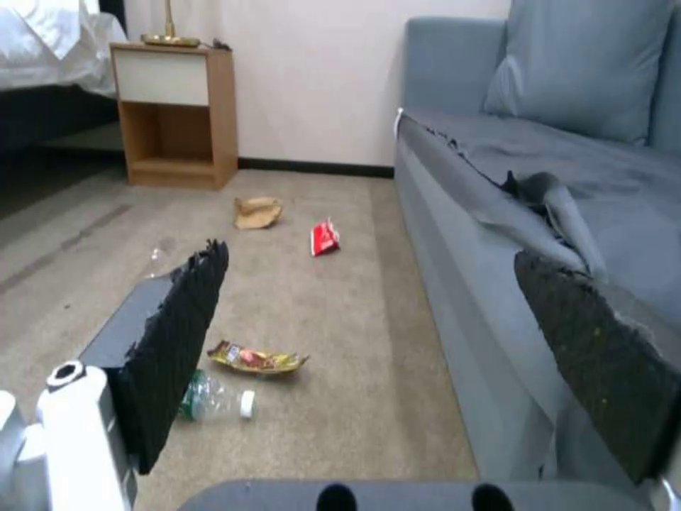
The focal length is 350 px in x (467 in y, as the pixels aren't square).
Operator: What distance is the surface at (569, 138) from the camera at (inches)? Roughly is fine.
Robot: 38
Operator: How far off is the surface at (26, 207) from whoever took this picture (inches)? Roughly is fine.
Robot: 49
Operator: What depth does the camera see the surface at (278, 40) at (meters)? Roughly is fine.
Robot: 1.65
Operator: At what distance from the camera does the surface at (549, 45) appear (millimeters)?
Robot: 1177
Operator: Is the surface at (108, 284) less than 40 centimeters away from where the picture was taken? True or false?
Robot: False.
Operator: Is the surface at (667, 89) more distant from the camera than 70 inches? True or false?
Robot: False.
